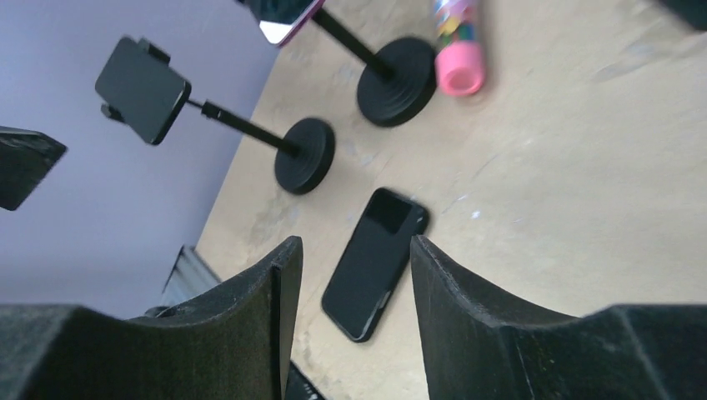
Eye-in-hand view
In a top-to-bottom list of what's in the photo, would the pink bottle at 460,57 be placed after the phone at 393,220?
No
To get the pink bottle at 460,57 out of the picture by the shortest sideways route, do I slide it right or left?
Right
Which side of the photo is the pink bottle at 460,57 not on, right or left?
Left
